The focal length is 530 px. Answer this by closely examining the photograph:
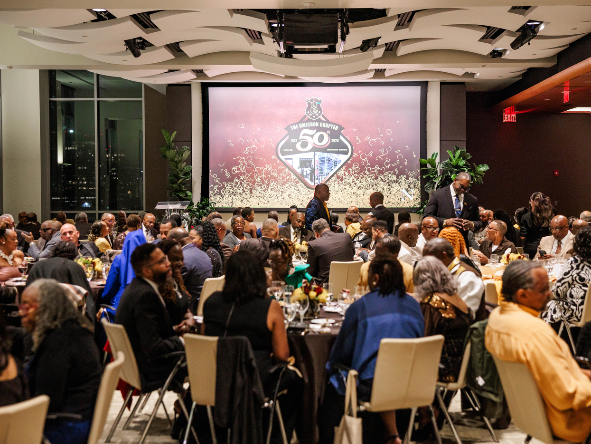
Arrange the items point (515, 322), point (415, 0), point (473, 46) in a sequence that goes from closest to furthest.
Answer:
point (515, 322), point (415, 0), point (473, 46)

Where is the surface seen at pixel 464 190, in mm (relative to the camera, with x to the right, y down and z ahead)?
(2143, -393, 6660)

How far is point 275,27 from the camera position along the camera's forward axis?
7.94m

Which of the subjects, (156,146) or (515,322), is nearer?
(515,322)

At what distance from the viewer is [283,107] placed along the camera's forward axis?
1204 cm

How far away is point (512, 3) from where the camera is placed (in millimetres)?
6293

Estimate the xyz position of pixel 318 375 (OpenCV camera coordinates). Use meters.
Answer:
(0.14, 0.95, 3.29)

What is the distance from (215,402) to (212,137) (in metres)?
9.90

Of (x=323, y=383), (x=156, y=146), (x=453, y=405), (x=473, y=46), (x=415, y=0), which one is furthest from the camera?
(x=156, y=146)

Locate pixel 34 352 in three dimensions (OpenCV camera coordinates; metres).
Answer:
(-1.15, 0.57, 2.37)

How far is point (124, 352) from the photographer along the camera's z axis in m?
3.14

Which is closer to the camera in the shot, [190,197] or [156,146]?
[190,197]

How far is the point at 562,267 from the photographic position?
5352 millimetres

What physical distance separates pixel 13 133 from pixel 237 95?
6.02m

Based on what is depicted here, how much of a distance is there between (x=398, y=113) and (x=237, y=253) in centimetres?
965

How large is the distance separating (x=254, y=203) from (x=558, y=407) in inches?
397

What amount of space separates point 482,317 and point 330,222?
4.80 m

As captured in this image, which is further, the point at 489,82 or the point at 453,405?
the point at 489,82

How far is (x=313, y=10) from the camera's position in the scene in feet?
23.0

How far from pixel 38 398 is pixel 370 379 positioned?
172 centimetres

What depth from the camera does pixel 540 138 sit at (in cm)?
1354

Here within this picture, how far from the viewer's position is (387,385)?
114 inches

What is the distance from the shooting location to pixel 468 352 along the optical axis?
317 cm
